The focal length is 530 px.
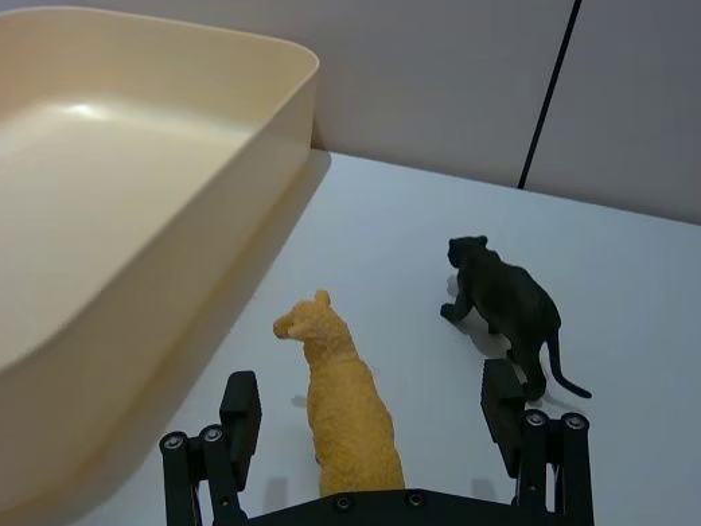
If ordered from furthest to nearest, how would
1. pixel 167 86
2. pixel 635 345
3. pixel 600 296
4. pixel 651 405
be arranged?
pixel 167 86, pixel 600 296, pixel 635 345, pixel 651 405

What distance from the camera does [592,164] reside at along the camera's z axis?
1.253 ft

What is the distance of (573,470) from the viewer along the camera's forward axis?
5.41 inches

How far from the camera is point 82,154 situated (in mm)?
400

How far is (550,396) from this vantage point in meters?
0.256

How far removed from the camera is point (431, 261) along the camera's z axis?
0.332 metres

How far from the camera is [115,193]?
36.8cm

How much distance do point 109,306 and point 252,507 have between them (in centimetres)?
9.7

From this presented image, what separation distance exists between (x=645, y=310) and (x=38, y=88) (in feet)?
1.532

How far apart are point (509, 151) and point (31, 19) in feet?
1.218

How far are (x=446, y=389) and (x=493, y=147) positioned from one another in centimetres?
21.3

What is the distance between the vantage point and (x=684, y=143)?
0.353 meters

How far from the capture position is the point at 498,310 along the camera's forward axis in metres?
0.243

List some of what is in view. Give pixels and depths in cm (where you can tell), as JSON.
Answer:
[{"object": "black panther toy", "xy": [507, 304], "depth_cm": 23.8}, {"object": "yellow animal toy", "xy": [333, 365]}]

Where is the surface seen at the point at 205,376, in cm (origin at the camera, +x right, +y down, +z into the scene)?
(-6.9, 5.4, 25.2)

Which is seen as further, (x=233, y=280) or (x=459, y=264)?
(x=233, y=280)

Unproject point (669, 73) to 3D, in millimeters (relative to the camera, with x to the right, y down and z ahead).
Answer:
(200, -119, 328)

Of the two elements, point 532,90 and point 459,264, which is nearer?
point 459,264
